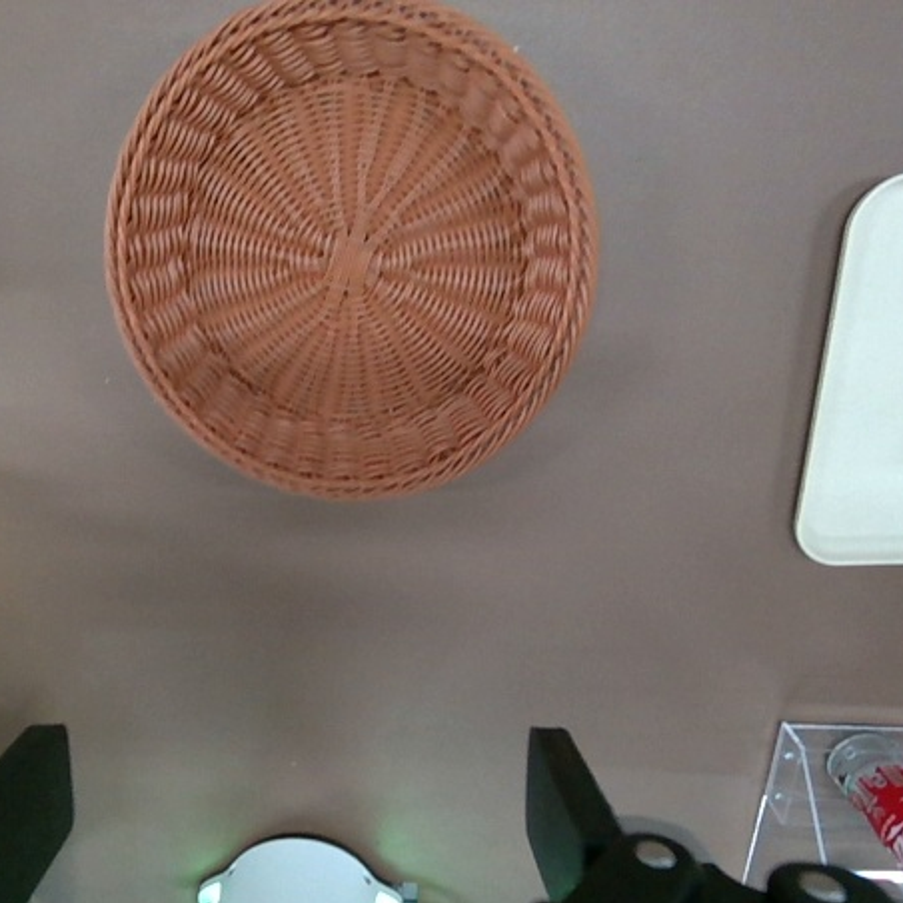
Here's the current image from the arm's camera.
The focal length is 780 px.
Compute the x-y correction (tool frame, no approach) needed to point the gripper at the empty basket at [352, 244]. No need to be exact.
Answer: Shift 1 centimetre right and 15 centimetres up.
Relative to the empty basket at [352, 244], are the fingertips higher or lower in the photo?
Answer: In the photo, the fingertips appear lower than the empty basket at [352, 244].
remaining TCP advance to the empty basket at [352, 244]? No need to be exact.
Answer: The empty basket at [352, 244]: 36 centimetres.
